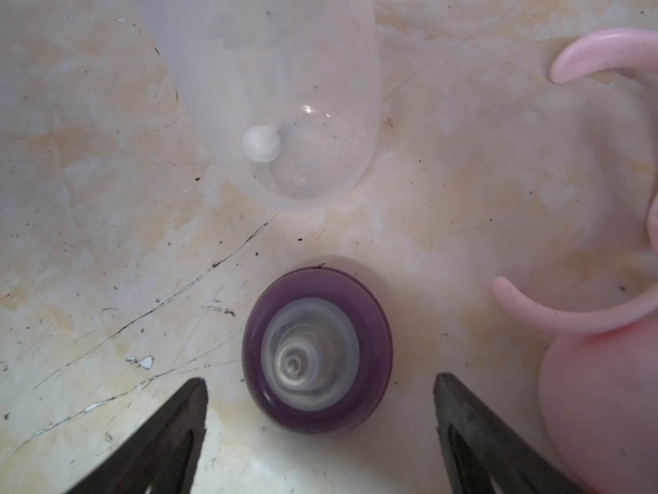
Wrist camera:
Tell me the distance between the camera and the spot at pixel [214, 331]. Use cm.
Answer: 13.9cm
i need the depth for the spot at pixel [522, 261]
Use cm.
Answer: 13.8cm
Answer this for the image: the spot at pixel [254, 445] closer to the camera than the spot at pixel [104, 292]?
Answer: yes
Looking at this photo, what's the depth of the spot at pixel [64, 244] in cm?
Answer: 15.6cm
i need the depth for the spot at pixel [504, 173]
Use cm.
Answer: 14.8cm
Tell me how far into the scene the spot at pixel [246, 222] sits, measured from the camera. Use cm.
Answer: 15.1cm
